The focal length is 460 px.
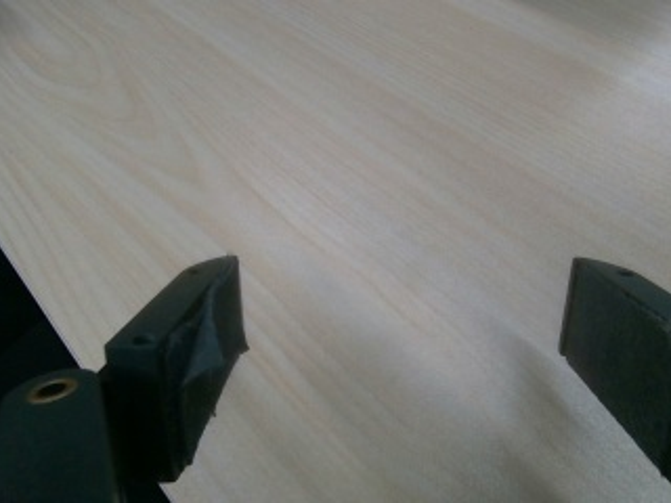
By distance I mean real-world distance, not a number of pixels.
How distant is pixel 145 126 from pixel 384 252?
0.361 feet

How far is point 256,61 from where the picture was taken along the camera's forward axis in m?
0.190

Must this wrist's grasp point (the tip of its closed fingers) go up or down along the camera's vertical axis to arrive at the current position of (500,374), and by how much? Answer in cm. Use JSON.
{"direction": "down", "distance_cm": 2.6}

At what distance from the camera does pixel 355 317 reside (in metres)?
0.130

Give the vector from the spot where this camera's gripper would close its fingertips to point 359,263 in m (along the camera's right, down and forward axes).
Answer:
(-0.007, -0.003, 0.027)

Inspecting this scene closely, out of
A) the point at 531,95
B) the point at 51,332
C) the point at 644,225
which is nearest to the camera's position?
the point at 644,225

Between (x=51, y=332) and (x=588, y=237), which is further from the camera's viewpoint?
(x=51, y=332)

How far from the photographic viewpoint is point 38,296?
15.0 centimetres

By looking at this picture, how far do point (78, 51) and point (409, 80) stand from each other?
151 mm

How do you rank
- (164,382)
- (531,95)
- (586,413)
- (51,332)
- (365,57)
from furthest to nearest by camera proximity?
(51,332) → (365,57) → (531,95) → (586,413) → (164,382)

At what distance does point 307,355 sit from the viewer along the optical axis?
127mm

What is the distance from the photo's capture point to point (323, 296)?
13.5 cm

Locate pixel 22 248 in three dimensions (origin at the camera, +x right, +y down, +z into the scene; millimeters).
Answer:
(-107, -1, 161)

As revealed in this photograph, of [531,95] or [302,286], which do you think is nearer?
[302,286]

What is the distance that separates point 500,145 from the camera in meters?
0.152

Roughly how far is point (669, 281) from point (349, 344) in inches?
3.58

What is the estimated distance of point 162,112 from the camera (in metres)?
0.184

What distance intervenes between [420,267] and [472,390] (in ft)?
0.124

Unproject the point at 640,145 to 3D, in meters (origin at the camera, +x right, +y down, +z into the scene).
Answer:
(0.100, -0.035, 0.143)

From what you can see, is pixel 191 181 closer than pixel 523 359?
No

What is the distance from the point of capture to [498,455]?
4.25 inches

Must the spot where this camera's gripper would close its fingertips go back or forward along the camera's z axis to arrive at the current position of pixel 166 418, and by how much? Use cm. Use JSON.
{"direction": "back", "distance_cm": 4.6}

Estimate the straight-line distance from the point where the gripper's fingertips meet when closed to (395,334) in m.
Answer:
0.022

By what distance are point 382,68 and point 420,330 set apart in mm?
107

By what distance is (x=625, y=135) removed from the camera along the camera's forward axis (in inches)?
5.75

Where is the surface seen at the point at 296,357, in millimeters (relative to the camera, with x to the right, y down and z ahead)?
(-11, 29, 128)
